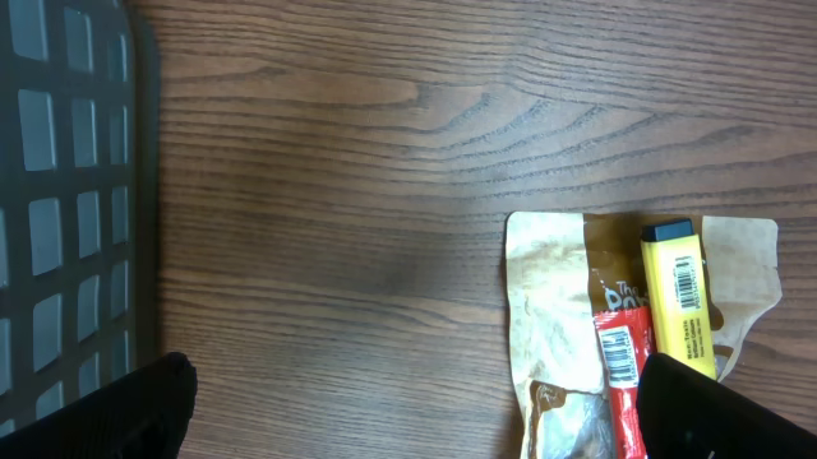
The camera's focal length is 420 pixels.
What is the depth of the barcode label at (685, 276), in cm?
21.4
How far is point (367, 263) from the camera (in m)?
0.248
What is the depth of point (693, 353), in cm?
20.7
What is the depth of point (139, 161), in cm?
20.7
